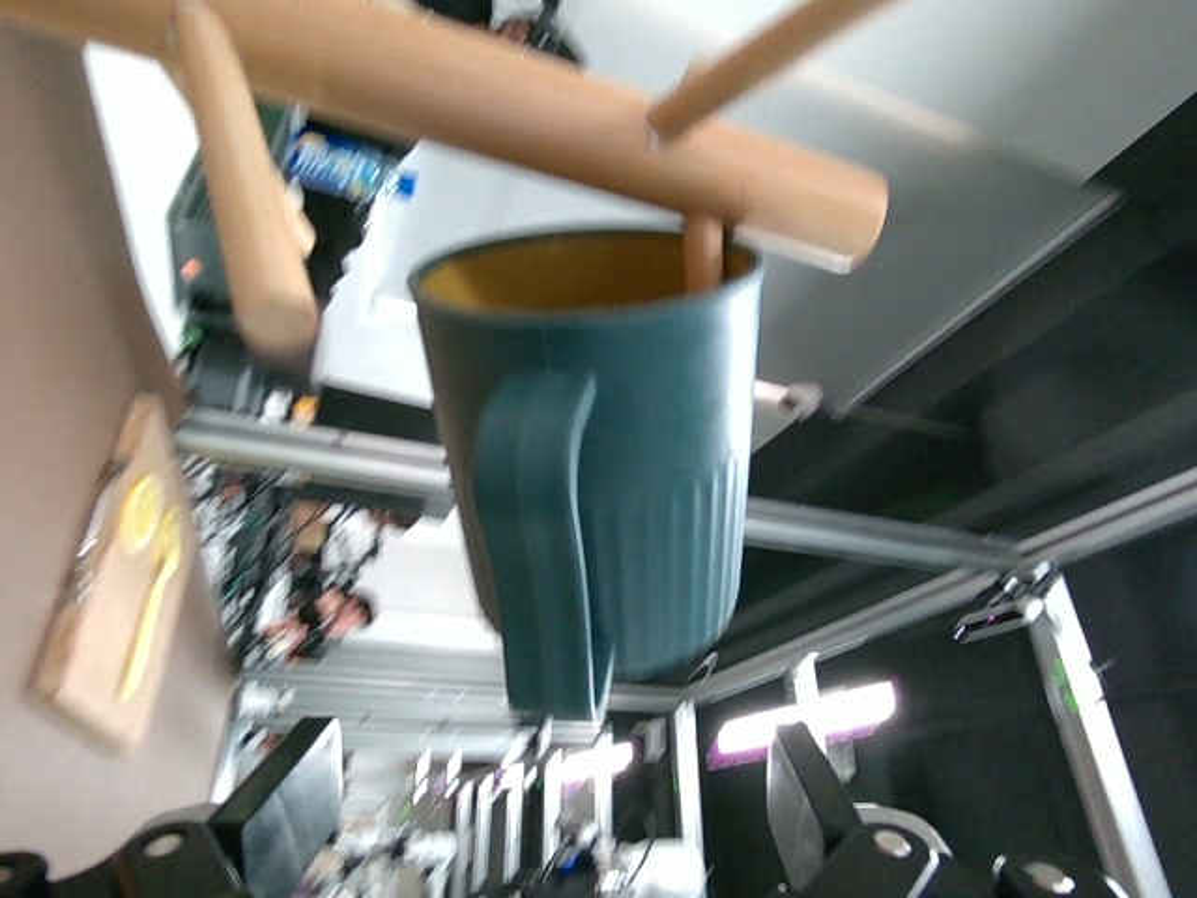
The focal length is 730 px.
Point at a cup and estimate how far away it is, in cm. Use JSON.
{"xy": [591, 388], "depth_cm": 14.7}
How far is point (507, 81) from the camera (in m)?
0.149
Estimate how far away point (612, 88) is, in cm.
15.7
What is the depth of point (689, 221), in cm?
17.3
